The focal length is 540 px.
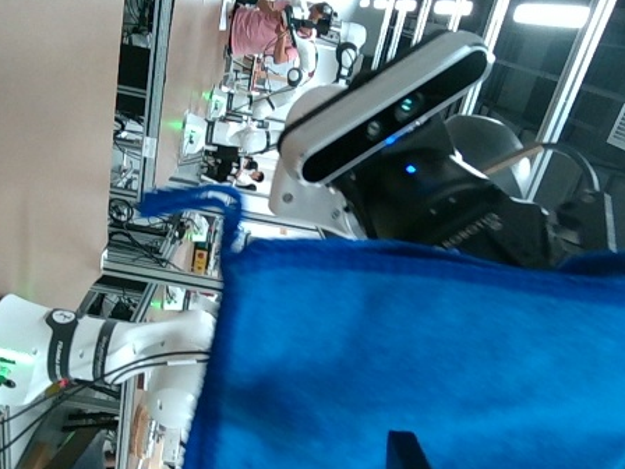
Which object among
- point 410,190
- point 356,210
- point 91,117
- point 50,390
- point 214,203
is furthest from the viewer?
point 91,117

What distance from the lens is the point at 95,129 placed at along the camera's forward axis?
1.33m

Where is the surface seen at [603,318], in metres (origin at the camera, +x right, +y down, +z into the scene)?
(0.087, 0.025, 0.165)

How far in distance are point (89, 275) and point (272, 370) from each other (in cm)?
147.7

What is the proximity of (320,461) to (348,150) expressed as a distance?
0.14 metres

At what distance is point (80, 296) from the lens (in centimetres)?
142.8

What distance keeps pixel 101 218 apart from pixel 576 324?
151.9cm

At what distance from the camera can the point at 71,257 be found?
129.4cm

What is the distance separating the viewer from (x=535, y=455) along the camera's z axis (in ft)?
0.56

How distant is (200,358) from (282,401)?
796 millimetres

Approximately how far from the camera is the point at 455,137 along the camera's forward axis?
311mm

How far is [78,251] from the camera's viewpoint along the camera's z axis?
1354 mm

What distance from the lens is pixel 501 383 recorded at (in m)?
0.17

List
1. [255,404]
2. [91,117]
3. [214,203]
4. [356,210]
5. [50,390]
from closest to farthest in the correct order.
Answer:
[255,404]
[214,203]
[356,210]
[50,390]
[91,117]

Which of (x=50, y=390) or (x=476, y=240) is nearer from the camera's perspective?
(x=476, y=240)

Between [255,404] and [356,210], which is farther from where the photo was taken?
[356,210]

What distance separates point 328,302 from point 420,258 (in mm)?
30

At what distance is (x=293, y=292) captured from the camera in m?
0.15

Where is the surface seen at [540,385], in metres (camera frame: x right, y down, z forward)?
(0.070, 0.046, 0.167)

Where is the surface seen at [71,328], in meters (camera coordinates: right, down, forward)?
(-0.412, 0.161, 0.893)

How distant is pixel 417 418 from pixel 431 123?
0.14 metres

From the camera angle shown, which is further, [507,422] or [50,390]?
[50,390]

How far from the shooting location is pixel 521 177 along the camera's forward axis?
293mm
